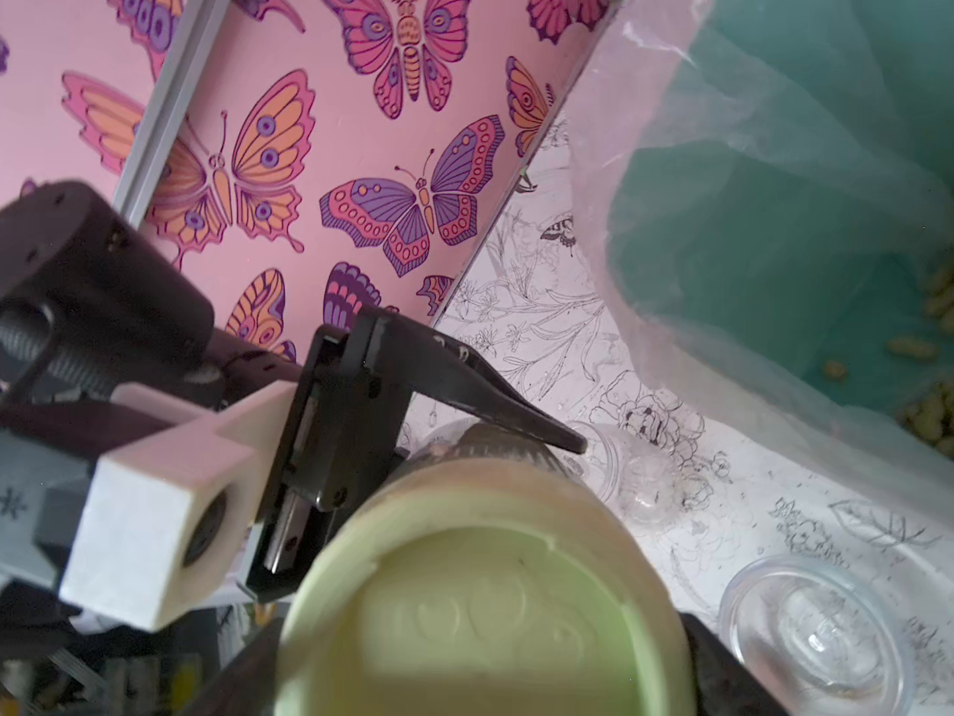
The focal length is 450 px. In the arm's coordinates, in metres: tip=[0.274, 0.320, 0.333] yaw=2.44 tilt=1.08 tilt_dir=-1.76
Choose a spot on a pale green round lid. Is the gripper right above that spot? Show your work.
Pale green round lid: at (484, 652)
Where the gripper would land: (482, 644)
Offset right in the image ≈ 0.008 m
Offset up in the image ≈ 0.000 m
Image right, in the arm's axes = (cos(yaw), sin(yaw)) = (cos(2.44), sin(2.44)) = (-0.764, 0.645)
Image up, in the arm's axes = (-sin(yaw), cos(yaw)) = (-0.645, -0.764)
Move = offset right × image right + offset up × image up = 0.008 × (-0.764, 0.645) + 0.000 × (-0.645, -0.764) = (-0.006, 0.005) m
New position = tip + move = (0.274, 0.320) + (-0.006, 0.005) = (0.268, 0.325) m
Distance to move = √((-0.006)² + 0.005²) = 0.008 m
Lined up (within 0.02 m)? 0.008 < 0.02, so yes
